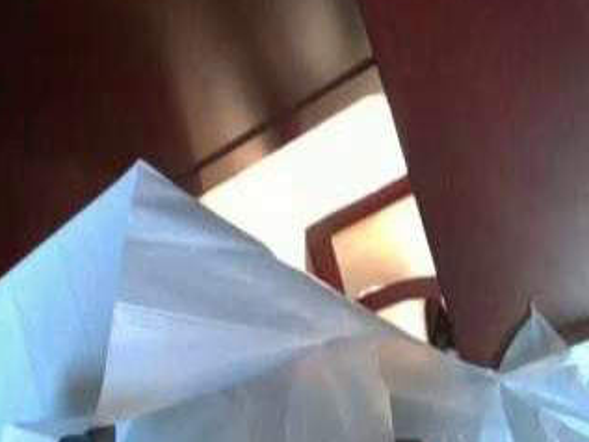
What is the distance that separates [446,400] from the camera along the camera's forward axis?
0.755ft

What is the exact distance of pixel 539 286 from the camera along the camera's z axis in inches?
9.60

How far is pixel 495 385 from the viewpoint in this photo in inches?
9.07

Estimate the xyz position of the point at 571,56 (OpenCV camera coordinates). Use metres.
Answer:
(0.101, -0.046, 0.242)

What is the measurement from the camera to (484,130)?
0.254m

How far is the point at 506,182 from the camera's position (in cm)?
25.0

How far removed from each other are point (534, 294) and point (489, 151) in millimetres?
45

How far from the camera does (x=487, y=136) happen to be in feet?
0.832

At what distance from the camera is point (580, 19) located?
241mm

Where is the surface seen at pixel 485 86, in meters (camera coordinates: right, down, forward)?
(0.074, -0.040, 0.254)

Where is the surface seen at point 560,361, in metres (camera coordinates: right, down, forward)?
(0.092, 0.037, 0.227)

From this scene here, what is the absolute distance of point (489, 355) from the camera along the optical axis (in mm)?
247

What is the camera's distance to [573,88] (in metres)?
0.241

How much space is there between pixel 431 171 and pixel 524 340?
0.061m
